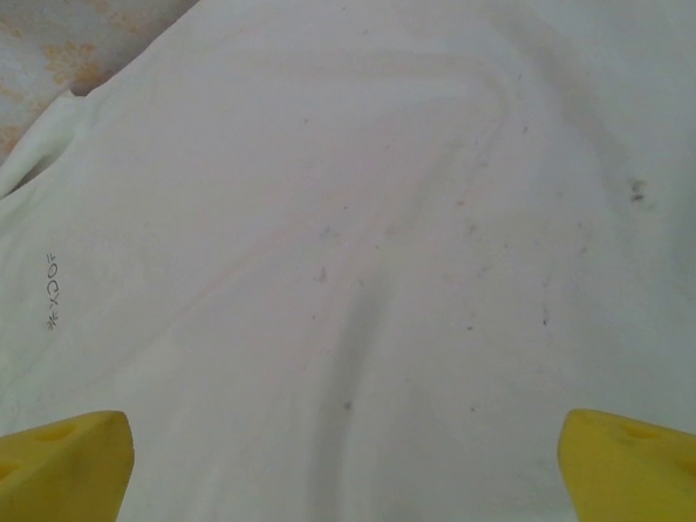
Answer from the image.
Input: how far is it the spot at pixel (287, 189) to the spot at pixel (629, 173)
I need it in millimeters.
Output: 180 millimeters
Input: Checking: how far is the spot at pixel (638, 270) from my camera right now? I need it in millimeters.
Output: 171 millimeters
Input: For this image, determine the depth of the spot at pixel (668, 358). I need it in millimeters.
Output: 160 millimeters
Input: What distance separates the spot at pixel (578, 405) from the camera? I need it in millimeters.
Output: 173 millimeters
